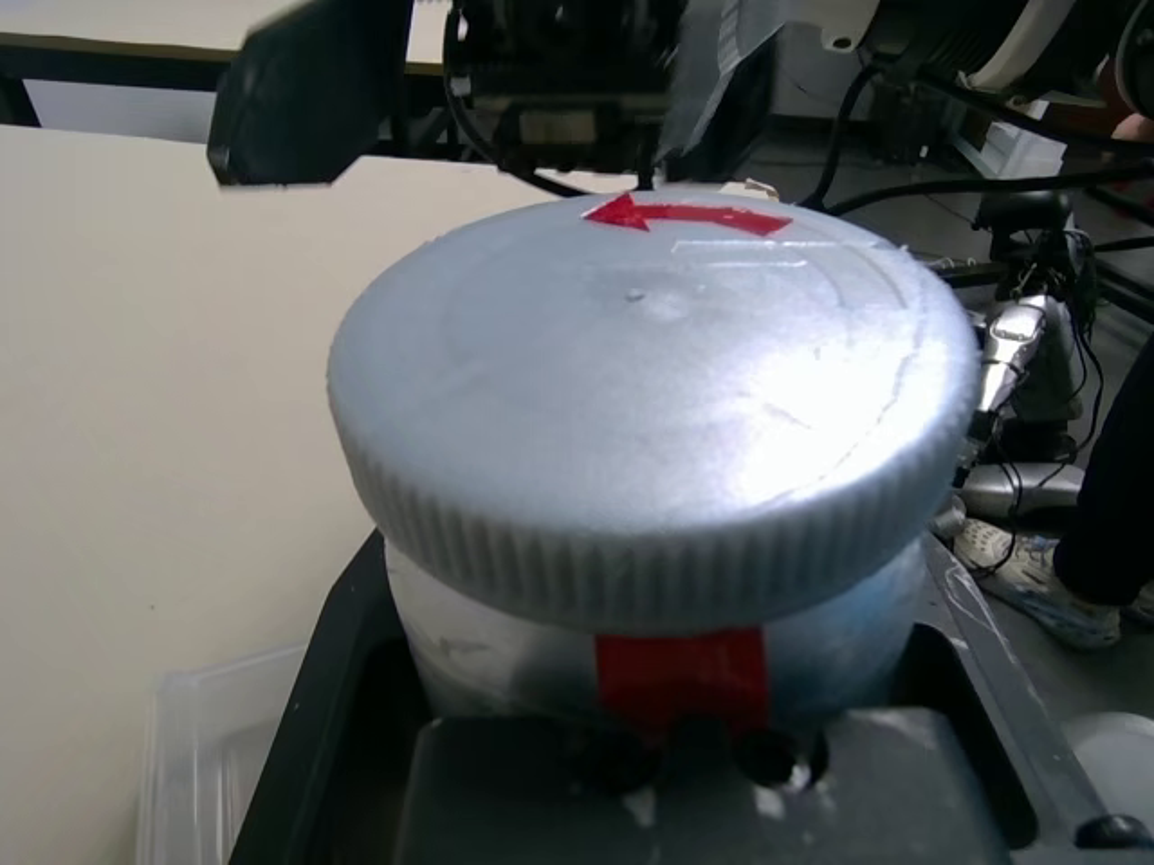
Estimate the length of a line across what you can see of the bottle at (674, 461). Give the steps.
Real size ≈ 5.4 cm
Edges: (340, 433), (947, 484)
Size in pixels = √((947 − 340)² + (484 − 433)²) = 609 px
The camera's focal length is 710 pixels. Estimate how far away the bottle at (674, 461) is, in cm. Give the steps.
Depth = focal length × real size / size in pixels = 710 × 5.4 / 609 = 6.3 cm
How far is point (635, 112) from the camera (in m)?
0.183
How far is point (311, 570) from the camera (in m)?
0.273
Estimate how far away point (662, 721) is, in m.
0.065
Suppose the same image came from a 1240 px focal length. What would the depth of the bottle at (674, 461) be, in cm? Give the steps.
Depth = focal length × real size / size in pixels = 1240 × 5.4 / 609 = 11.0 cm
